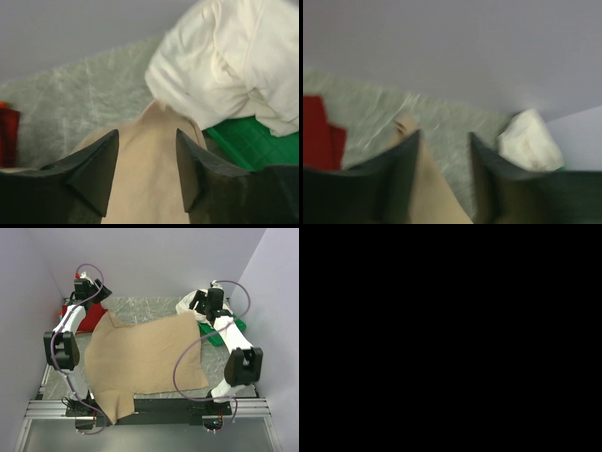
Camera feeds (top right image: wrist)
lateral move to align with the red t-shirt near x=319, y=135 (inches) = left: 8.2
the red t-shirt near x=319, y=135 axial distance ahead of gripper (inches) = 2.9
